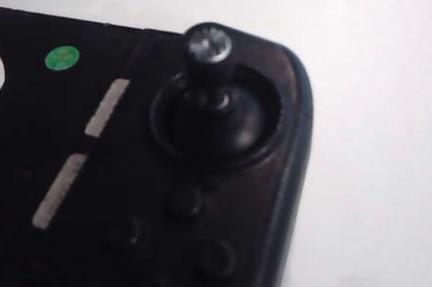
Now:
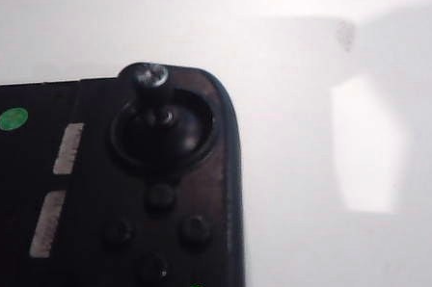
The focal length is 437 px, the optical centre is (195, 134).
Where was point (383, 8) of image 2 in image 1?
out of view
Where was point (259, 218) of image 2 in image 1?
out of view
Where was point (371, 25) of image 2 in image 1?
out of view
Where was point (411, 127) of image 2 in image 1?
out of view
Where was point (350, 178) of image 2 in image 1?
out of view
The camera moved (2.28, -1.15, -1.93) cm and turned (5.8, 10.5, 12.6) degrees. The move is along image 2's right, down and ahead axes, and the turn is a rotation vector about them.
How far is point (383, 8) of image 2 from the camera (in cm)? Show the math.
In image 1: out of view, so can't triangulate
Depth ≈ 18.6 cm
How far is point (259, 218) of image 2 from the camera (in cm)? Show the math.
In image 1: out of view, so can't triangulate
Depth ≈ 14.3 cm
